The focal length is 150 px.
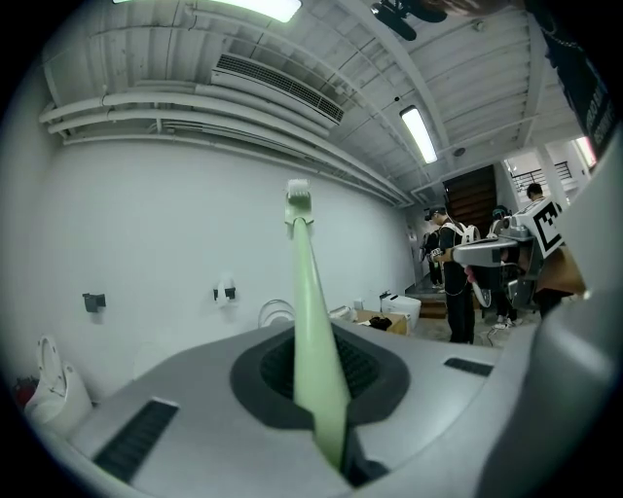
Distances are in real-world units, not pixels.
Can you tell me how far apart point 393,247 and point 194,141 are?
12.513 ft

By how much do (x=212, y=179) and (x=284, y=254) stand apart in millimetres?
1006

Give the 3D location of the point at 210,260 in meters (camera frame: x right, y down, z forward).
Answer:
(-0.824, 0.097, 1.048)

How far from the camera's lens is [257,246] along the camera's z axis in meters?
1.314

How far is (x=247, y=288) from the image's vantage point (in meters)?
1.190

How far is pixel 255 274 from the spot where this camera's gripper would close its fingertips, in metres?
1.270

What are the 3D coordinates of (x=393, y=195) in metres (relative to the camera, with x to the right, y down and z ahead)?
(1.765, -1.166, 2.881)

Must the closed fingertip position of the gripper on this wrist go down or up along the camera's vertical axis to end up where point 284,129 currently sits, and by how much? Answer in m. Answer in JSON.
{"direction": "up", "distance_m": 1.179}

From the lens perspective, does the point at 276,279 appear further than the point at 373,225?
No

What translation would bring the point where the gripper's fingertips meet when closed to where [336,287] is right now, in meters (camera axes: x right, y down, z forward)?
(0.286, 0.441, 1.692)

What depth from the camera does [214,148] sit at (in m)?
1.159

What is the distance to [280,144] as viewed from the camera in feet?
4.706

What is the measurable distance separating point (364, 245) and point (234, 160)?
2176 mm

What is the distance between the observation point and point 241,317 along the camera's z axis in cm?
110.6

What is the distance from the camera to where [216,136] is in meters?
1.136

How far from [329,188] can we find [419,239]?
3899mm

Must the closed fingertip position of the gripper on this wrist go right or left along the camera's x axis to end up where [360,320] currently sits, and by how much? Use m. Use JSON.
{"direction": "right", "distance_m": 0.447}

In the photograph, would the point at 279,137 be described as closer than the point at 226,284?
No

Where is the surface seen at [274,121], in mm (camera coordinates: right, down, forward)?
(-340, -1144, 1056)

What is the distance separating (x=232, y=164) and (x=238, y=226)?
2.182 ft

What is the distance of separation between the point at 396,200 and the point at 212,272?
13.007 feet

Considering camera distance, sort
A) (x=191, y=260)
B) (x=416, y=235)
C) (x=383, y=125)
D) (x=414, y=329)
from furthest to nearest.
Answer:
(x=416, y=235) → (x=414, y=329) → (x=383, y=125) → (x=191, y=260)

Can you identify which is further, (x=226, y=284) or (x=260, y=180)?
(x=260, y=180)

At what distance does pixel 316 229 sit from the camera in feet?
5.861

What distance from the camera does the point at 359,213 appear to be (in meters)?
2.466

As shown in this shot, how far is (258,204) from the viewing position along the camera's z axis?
138.3cm

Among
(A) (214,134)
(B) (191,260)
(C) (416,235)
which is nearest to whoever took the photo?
(B) (191,260)
